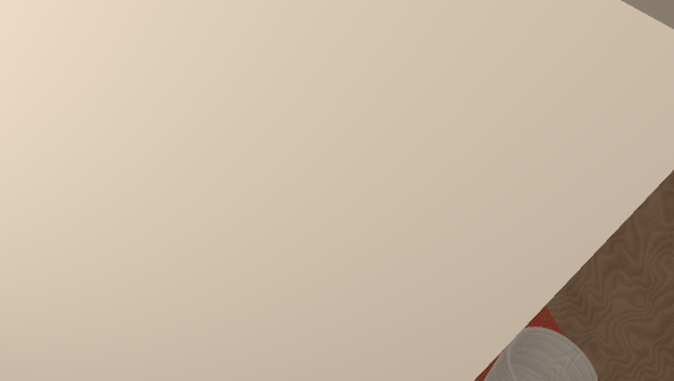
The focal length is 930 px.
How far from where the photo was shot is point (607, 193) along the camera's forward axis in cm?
23.2

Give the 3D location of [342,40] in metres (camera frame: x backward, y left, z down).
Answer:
(-0.234, -0.001, -0.037)

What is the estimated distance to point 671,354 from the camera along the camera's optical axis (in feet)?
3.50

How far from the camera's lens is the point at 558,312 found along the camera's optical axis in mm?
1208

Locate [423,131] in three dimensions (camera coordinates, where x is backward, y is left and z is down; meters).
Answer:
(-0.241, -0.022, -0.015)

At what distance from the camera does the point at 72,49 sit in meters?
0.27

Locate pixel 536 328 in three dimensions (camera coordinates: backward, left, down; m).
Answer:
(-0.776, -0.161, 0.112)

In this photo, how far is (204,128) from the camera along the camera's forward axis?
0.27m

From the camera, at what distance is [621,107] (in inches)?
8.54

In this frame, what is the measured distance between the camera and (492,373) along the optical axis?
2.526 feet

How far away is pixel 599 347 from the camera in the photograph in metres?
1.16

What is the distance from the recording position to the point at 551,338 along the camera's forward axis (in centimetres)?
78.3
